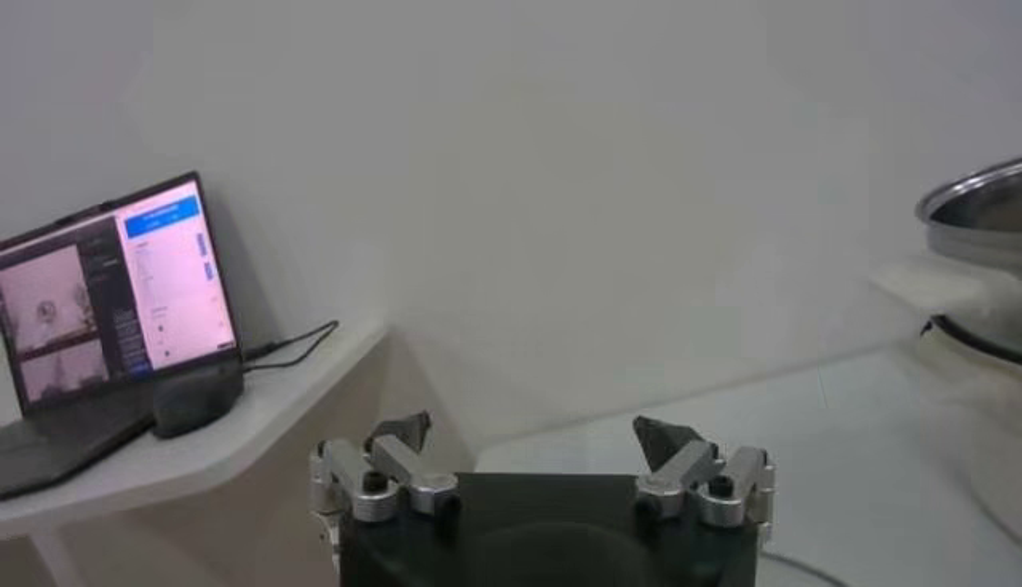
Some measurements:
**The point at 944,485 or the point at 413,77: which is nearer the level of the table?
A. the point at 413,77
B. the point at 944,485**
B

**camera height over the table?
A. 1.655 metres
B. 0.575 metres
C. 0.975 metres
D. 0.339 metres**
D

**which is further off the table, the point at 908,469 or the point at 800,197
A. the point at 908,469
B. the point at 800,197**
B

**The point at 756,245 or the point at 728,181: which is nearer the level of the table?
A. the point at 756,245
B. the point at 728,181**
A

